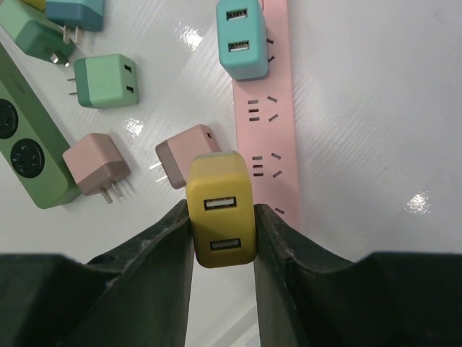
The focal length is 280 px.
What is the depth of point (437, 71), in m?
0.208
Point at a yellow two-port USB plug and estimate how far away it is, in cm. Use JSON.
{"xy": [220, 207], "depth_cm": 11.2}
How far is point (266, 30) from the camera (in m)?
0.203
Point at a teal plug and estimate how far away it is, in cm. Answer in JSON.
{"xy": [242, 36], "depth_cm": 16.4}
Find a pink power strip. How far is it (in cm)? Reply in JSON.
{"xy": [263, 108], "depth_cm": 21.1}
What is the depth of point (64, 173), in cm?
25.6
